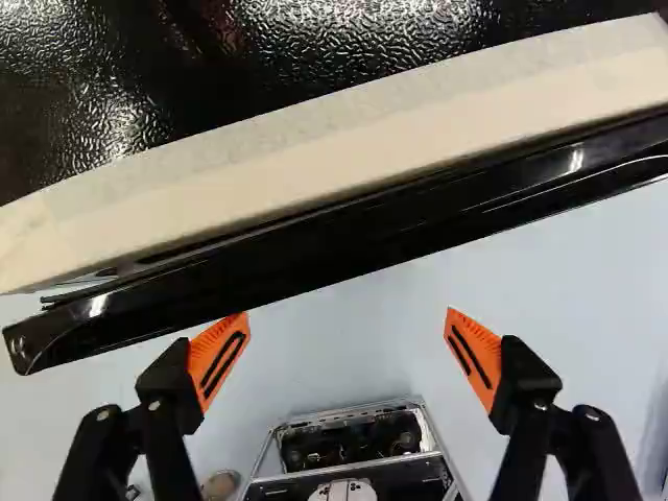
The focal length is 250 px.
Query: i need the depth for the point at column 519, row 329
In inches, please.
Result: 36.7 in
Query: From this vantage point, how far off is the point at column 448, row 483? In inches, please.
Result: 22.5 in
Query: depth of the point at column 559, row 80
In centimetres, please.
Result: 12.7 cm
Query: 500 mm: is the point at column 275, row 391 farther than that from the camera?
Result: yes
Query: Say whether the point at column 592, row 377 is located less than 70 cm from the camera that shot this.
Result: no
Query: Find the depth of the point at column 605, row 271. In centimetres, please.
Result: 91.7 cm
